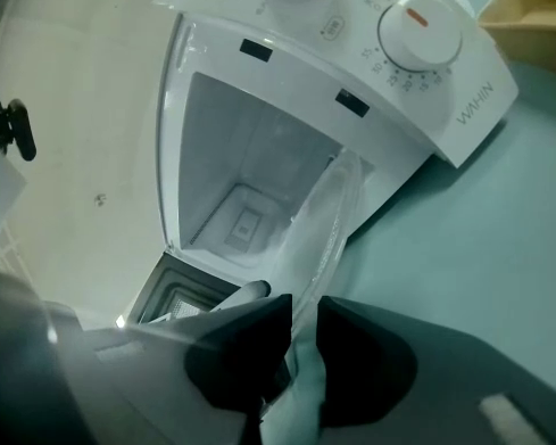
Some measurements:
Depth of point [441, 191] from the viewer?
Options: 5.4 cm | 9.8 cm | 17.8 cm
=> 9.8 cm
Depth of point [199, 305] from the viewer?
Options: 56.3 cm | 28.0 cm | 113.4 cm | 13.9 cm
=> 28.0 cm
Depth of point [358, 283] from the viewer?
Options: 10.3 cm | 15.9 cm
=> 15.9 cm
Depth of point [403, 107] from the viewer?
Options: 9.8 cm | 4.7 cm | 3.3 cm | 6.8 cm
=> 6.8 cm
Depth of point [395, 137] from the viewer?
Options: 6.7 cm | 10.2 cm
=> 10.2 cm
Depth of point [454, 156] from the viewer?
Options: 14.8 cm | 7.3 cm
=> 7.3 cm
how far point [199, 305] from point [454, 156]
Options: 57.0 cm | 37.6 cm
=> 37.6 cm
